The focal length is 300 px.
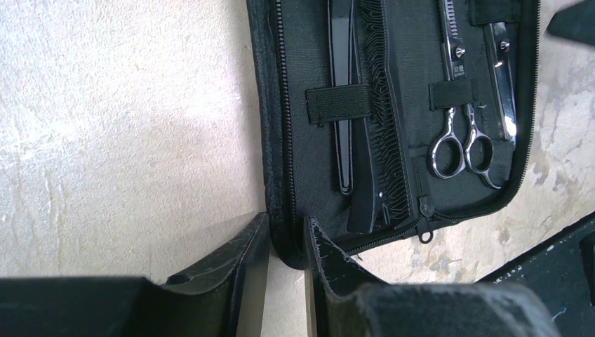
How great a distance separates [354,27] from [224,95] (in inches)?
2.89

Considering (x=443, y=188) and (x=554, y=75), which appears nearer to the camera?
(x=443, y=188)

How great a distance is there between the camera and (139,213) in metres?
0.128

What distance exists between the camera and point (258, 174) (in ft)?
0.485

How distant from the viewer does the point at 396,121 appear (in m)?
0.162

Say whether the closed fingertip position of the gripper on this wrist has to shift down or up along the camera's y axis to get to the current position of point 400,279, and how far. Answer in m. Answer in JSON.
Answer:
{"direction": "down", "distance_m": 0.046}

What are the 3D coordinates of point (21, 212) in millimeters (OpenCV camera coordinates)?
(-105, 15, 111)

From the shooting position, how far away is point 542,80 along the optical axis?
0.236m

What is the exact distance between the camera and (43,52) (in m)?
0.110

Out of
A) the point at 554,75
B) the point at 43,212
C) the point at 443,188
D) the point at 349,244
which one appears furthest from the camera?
the point at 554,75

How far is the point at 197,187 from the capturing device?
13.7 cm

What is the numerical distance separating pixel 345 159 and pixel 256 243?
0.071m

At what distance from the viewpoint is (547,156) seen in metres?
0.248

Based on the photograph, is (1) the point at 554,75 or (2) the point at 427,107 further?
(1) the point at 554,75

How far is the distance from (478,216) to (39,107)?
243 mm

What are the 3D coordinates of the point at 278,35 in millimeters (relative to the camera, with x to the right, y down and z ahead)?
(-11, -61, 135)

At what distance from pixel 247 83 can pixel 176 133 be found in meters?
0.039

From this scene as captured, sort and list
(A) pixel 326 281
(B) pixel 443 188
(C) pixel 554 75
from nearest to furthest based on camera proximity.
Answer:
1. (A) pixel 326 281
2. (B) pixel 443 188
3. (C) pixel 554 75

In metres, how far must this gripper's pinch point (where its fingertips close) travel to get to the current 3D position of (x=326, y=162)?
0.035

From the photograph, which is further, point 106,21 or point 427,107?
point 427,107

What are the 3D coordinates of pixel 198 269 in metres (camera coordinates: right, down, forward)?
(-0.028, 0.026, 0.080)

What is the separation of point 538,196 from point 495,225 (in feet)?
0.188

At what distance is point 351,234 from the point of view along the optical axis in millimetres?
164

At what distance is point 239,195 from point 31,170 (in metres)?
0.079

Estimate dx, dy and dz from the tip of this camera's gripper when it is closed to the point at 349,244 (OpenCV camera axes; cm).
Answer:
(3.4, 1.5, 1.4)

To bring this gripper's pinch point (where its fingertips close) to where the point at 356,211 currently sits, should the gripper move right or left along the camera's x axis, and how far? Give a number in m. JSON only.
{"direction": "right", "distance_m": 0.037}

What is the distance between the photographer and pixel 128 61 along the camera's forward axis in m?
0.121
